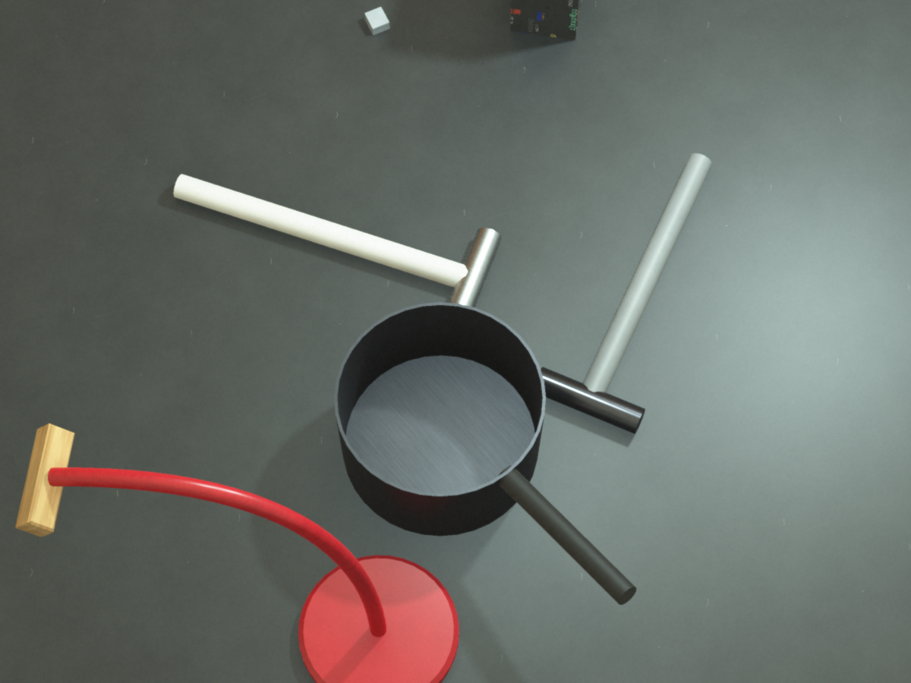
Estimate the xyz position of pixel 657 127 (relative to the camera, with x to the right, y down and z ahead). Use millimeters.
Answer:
(212, -225, 2505)

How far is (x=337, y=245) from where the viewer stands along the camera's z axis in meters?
2.425

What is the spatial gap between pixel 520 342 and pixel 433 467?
16.1cm

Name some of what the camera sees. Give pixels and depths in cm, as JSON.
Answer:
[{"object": "hammer", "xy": [630, 313], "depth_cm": 238.6}]

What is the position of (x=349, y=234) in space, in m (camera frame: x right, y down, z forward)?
(-0.108, -0.108, 2.422)

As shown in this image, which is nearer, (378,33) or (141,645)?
(141,645)

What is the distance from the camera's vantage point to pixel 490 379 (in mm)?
2378

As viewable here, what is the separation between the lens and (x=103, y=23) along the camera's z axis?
255.8 centimetres

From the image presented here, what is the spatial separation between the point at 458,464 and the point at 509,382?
0.330 ft

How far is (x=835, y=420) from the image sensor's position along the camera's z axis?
7.758 feet

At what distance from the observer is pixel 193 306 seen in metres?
2.416

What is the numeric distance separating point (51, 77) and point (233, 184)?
237mm

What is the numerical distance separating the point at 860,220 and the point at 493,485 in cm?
52.1

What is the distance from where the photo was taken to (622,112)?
8.242 feet

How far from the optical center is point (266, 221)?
2436 millimetres

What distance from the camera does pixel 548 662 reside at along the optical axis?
225.9 cm

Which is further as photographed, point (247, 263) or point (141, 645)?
point (247, 263)
